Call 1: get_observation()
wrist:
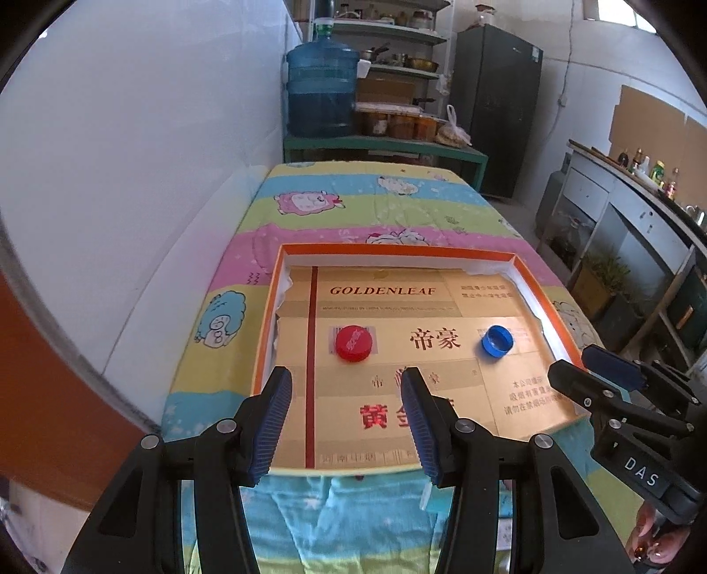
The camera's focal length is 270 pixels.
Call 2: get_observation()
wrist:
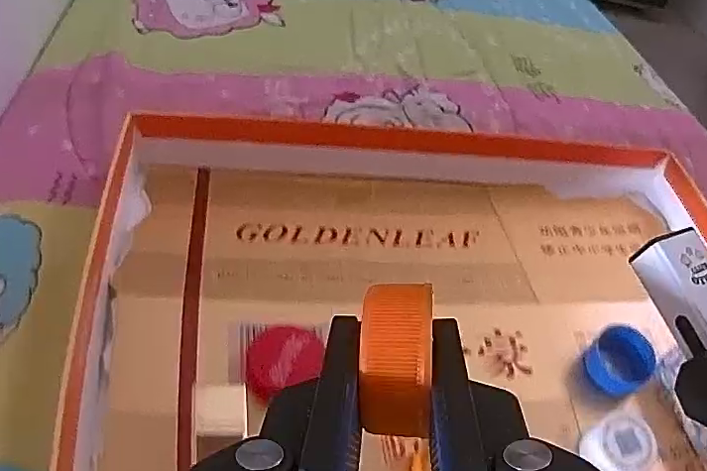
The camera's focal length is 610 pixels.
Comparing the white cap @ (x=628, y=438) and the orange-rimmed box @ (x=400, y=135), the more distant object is the orange-rimmed box.
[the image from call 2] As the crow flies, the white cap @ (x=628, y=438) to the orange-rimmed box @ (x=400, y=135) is 18 cm.
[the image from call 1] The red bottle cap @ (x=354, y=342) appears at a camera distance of 22 cm.
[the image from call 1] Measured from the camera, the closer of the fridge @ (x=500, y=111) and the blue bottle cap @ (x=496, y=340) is the blue bottle cap.
